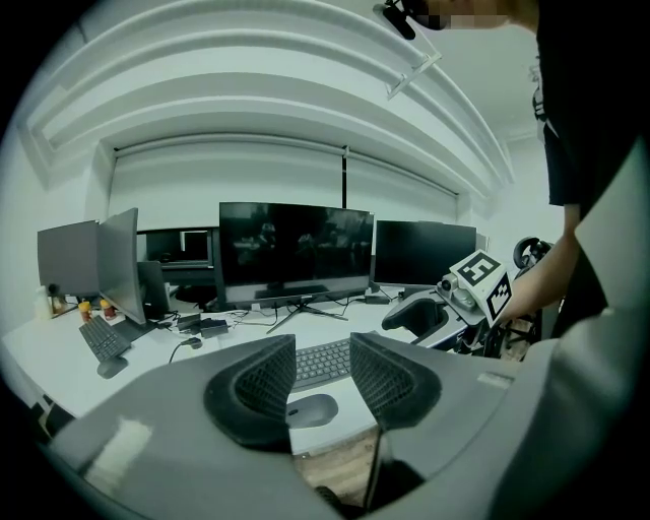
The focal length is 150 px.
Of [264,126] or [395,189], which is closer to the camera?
[264,126]

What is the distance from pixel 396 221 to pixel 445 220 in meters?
1.468

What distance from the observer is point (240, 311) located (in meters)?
0.635

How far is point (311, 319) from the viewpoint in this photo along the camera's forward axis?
63.1 centimetres

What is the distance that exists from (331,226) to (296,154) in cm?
70.2

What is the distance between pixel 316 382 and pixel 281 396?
0.969ft

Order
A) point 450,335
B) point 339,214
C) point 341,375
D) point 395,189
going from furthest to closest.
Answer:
1. point 395,189
2. point 339,214
3. point 341,375
4. point 450,335

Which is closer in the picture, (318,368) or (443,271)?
(318,368)

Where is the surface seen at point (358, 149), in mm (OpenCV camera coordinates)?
(251, -840, 1023)

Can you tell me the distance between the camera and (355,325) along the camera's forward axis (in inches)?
22.98

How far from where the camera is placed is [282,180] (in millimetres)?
918

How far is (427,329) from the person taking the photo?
230 millimetres

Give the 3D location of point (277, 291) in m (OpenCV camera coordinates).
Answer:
(-0.181, 0.128, 0.563)

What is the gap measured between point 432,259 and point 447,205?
4.961 ft

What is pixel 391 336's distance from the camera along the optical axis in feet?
1.634

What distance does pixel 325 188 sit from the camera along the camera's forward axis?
3.369 feet

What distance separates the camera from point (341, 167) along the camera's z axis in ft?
3.436

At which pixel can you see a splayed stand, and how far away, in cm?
[300, 310], 68.5 cm
